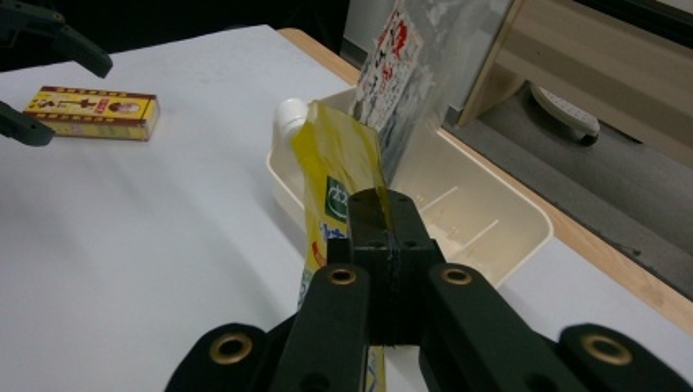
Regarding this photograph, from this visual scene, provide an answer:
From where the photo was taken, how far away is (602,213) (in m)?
1.354

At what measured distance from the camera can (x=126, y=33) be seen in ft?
4.270

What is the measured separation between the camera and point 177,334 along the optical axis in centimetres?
27.0

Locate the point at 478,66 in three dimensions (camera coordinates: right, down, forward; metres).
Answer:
(0.526, -0.515, 1.407)

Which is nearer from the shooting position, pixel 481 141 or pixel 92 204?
pixel 92 204

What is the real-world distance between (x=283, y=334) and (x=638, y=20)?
1030mm

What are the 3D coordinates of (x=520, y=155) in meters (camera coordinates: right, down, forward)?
(0.750, -0.170, 1.518)

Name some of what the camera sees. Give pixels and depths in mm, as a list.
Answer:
- small yellow box (92, 113): 383 mm

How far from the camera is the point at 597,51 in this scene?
1111 mm

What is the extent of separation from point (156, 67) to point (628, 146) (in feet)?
6.664

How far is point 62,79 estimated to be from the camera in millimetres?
445

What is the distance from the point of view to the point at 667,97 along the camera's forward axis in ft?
3.424

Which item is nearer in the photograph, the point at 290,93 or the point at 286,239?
the point at 286,239

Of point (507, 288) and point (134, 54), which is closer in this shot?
point (507, 288)

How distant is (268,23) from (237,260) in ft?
5.035

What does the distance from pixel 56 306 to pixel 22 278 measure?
4.1cm

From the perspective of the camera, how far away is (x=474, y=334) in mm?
55

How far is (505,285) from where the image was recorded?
34.5cm
